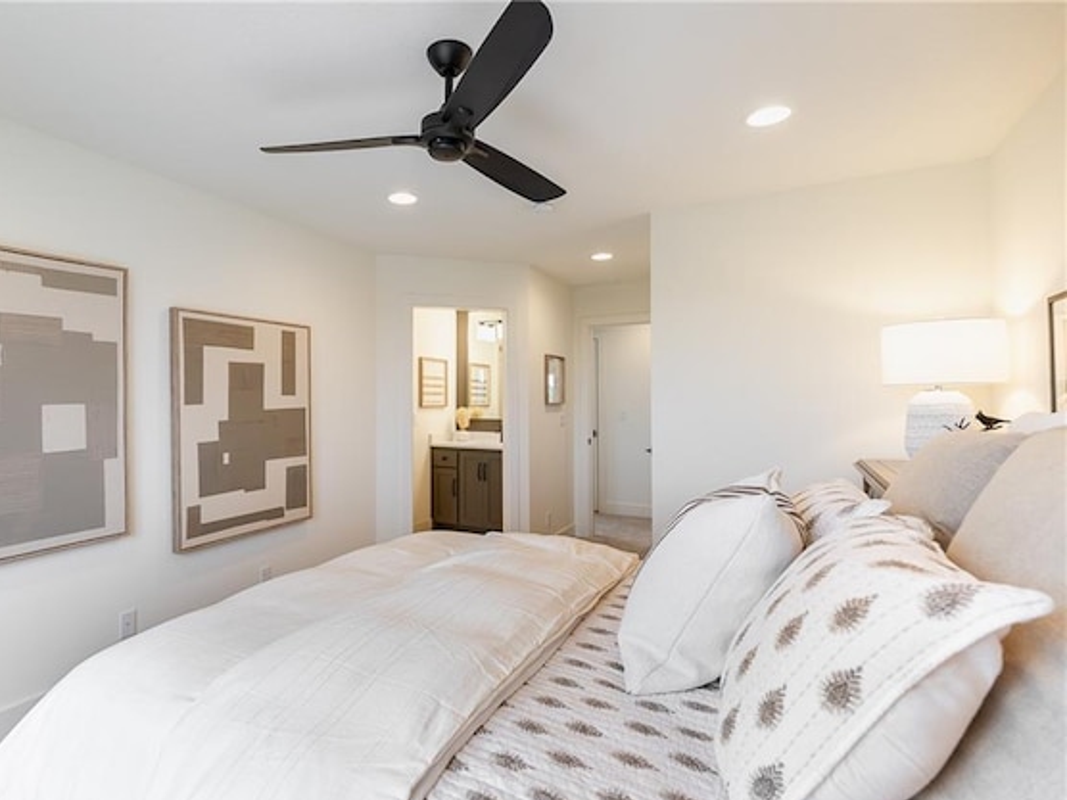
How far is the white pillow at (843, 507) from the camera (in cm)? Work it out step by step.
Endpoints: (804, 539), (888, 502)
Actual size: about 22.6 cm
Size in pixels = sqrt((888 - 804)^2 + (539 - 502)^2) = 92 px
Focal length: about 560 px
Distance from the camera = focal length * actual size / size in pixels = 560 * 22.6 / 92 = 137.6 cm
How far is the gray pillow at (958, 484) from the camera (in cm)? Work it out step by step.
Endpoints: (1027, 435), (943, 546)
Actual size: about 29.1 cm
Size in pixels = sqrt((1027 - 943)^2 + (546 - 435)^2) = 139 px
Distance from the camera = focal length * actual size / size in pixels = 560 * 29.1 / 139 = 117.2 cm
